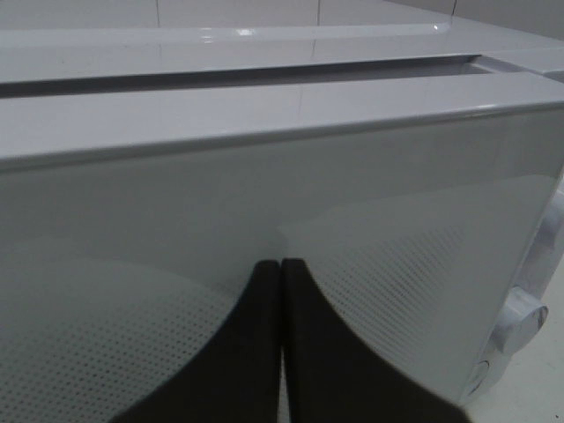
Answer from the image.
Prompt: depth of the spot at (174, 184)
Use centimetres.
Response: Roughly 10.1 centimetres from the viewpoint.

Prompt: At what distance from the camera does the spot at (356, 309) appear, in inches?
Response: 6.0 inches from the camera.

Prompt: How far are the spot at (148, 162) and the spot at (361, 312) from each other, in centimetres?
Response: Somewhere around 9.5 centimetres.

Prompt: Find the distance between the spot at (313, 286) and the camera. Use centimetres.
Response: Its depth is about 10.0 centimetres.

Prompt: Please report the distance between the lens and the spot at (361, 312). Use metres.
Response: About 0.153 metres from the camera.

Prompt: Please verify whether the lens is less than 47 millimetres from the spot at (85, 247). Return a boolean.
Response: False

